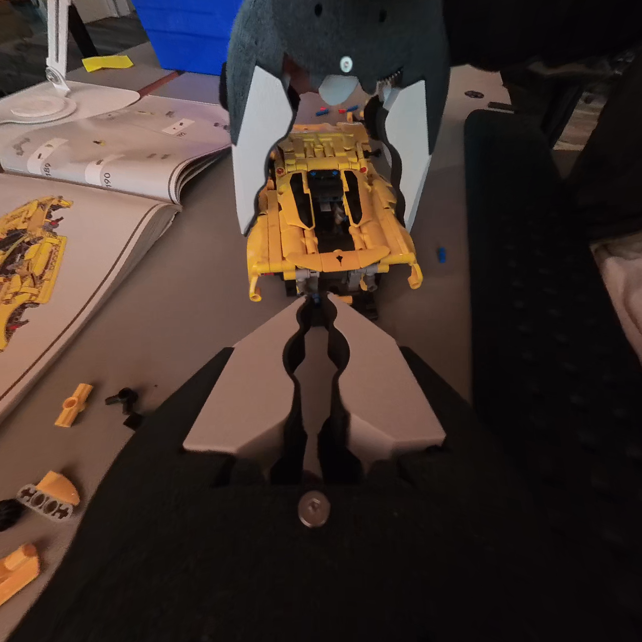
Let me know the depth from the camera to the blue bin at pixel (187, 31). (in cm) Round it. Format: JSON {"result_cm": 44}
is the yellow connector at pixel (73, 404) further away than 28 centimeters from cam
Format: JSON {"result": false}
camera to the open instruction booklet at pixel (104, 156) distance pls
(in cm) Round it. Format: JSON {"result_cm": 28}
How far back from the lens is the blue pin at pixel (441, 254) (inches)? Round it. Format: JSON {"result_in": 10}
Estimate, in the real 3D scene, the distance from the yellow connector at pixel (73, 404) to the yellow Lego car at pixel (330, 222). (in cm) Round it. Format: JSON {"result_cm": 20}
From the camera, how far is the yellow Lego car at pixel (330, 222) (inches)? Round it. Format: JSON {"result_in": 8}
